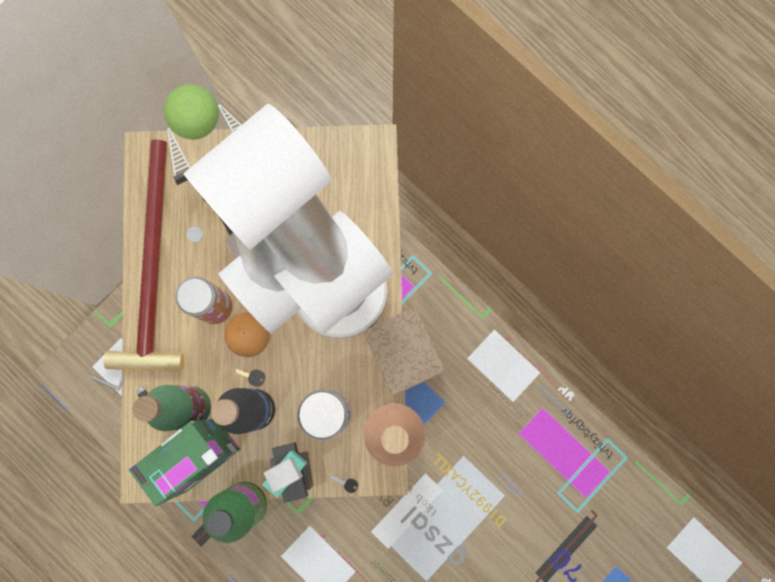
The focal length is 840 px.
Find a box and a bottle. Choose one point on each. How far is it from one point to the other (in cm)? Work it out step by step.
Box: at (404, 351), depth ≈ 115.5 cm
Bottle: at (172, 406), depth ≈ 105.1 cm
Gap across the image ≈ 29.9 cm
Depth gap = 115.5 - 105.1 = 10.4 cm
Distance = √(gap across the image² + depth gap²) = √(29.9² + 10.4²) = 31.7 cm
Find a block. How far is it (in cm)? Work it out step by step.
Position in the image: (282, 474)
Edges: (268, 483), (297, 467)
Size in the image = √((297 - 268)² + (483 - 467)²) = 33 px
Actual size ≈ 4.2 cm
Distance from the camera = focal length × actual size / size in the image = 840 × 4.2 / 33 = 106.9 cm
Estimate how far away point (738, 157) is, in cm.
218.4
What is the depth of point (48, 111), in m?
1.330
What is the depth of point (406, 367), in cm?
115.2
